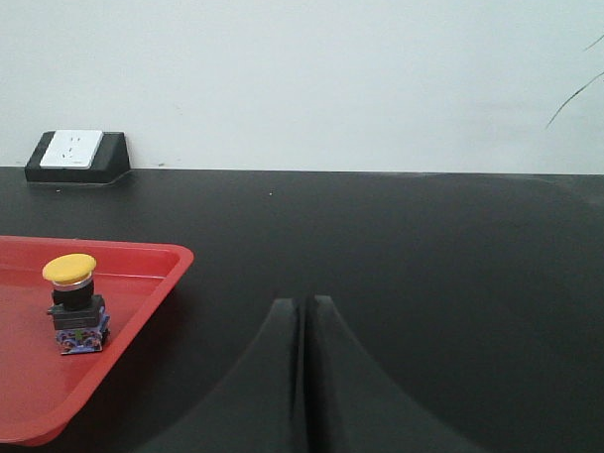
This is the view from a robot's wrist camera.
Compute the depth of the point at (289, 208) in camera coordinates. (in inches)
28.0 inches
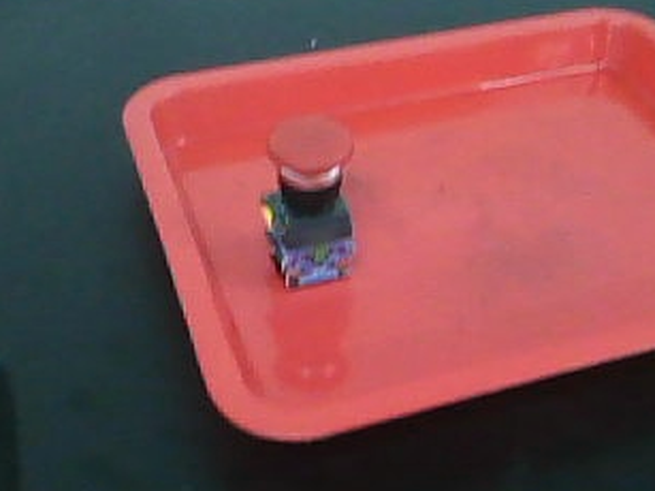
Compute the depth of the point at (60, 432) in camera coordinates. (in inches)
17.3 inches
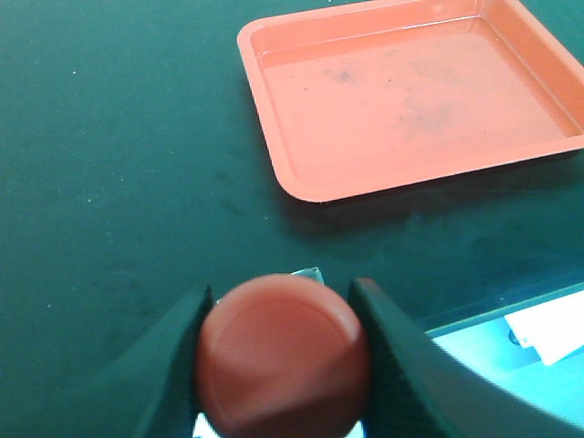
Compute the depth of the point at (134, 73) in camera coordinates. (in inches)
20.5 inches
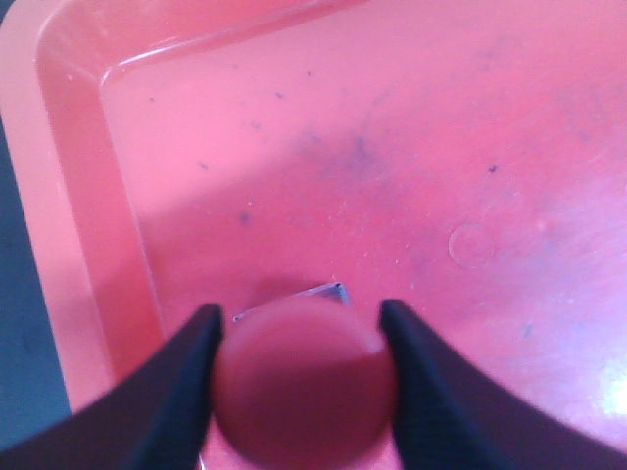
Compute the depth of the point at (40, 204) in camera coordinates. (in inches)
6.4 inches
